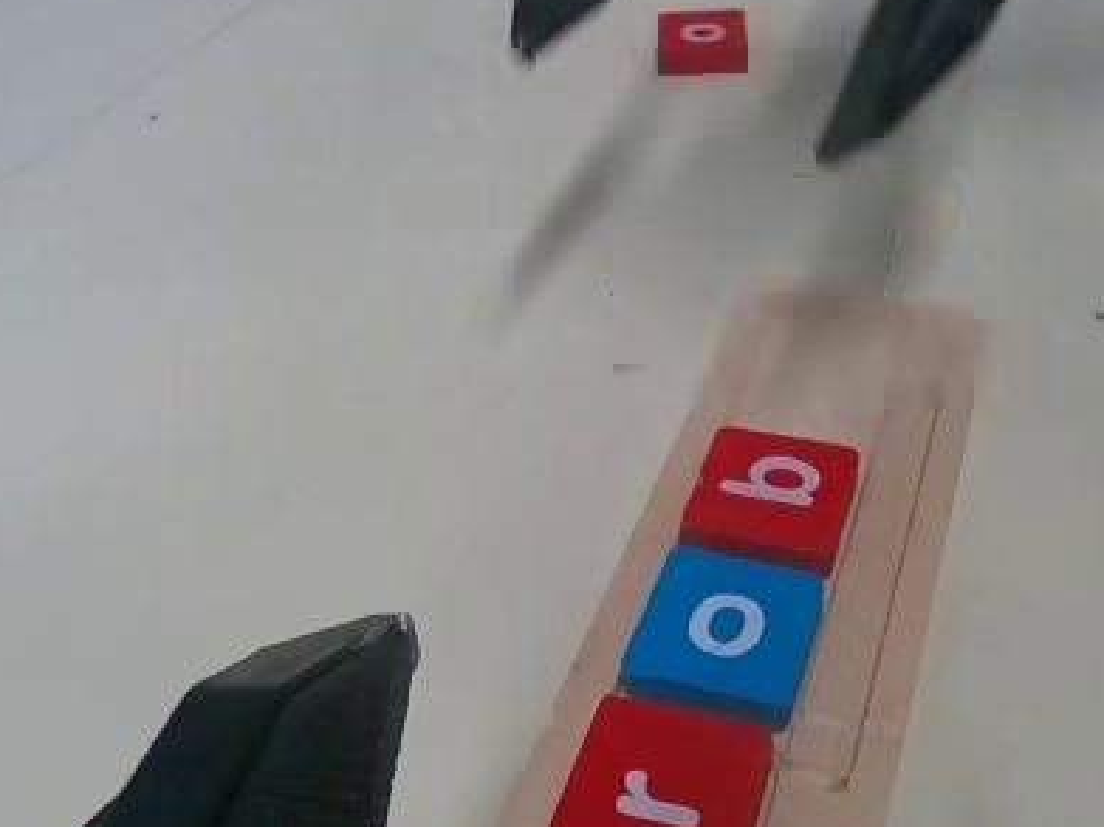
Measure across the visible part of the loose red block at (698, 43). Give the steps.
Actual size ≈ 2.9 cm
Edge pixels: (659, 43), (746, 43)
Size in pixels = 746 − 659 = 87 px
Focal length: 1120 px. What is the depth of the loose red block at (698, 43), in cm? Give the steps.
Depth = focal length × actual size ÷ size in pixels = 1120 × 2.9 ÷ 87 = 37.3 cm
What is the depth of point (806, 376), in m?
0.26
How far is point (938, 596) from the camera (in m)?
0.22
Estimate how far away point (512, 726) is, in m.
0.20
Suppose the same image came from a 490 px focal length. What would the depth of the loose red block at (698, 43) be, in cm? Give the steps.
Depth = focal length × actual size ÷ size in pixels = 490 × 2.9 ÷ 87 = 16.3 cm
